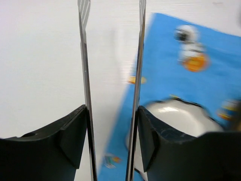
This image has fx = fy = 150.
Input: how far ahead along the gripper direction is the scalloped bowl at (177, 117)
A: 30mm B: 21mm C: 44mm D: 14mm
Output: C
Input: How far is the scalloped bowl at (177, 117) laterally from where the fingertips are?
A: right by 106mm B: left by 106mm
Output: A
